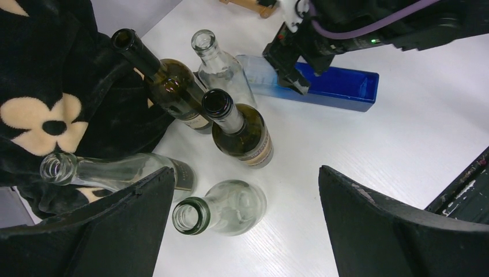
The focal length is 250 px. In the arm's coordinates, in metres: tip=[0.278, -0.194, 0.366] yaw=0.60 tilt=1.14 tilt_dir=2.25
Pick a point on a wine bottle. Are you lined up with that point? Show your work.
Wine bottle: pixel (240, 131)
Going straight down, the gripper lands at: (280, 192)
Gap right in the image ≈ -0.032 m
Gap up in the image ≈ 0.064 m
Image right, in the arm's axes = (cos(yaw), sin(yaw)) = (cos(0.60), sin(0.60)) = (0.825, 0.565)
Image up, in the arm's axes = (-sin(yaw), cos(yaw)) = (-0.565, 0.825)
Move = gap right × image right + gap up × image up = -0.032 × (0.825, 0.565) + 0.064 × (-0.565, 0.825) = (-0.063, 0.035) m
Target = tip + move = (0.278, -0.194) + (-0.063, 0.035) = (0.215, -0.159) m
Length of the move = √((-0.063)² + 0.035²) = 0.072 m
Lined up (within 0.02 m)? 0.072 ≥ 0.02, so no
